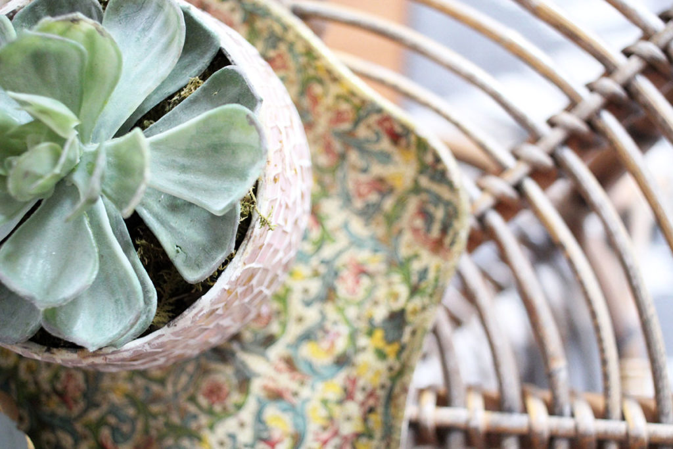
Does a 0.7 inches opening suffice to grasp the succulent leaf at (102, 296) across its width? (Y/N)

N

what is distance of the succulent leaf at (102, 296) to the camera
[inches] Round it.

roughly 13 inches

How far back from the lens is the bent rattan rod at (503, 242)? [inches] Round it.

roughly 20 inches

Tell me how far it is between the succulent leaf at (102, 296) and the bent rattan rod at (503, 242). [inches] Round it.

roughly 10 inches

